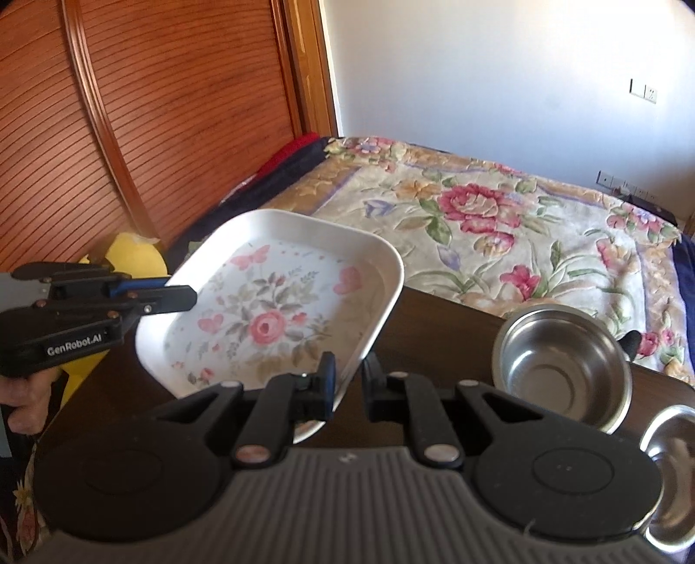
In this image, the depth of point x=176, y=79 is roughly 25 in.
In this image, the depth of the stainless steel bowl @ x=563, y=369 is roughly 9 in.
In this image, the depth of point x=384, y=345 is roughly 11 in.
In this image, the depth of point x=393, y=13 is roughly 53 in.
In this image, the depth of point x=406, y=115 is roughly 70 in.
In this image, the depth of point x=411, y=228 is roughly 33 in.
